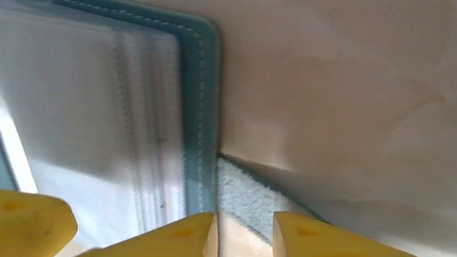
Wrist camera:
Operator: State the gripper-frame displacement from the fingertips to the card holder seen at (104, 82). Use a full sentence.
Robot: Go 4.1 cm to the left, 2.6 cm up and 3.2 cm forward.
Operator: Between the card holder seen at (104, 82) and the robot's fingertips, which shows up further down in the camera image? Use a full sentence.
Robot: The robot's fingertips are further down in the camera image.
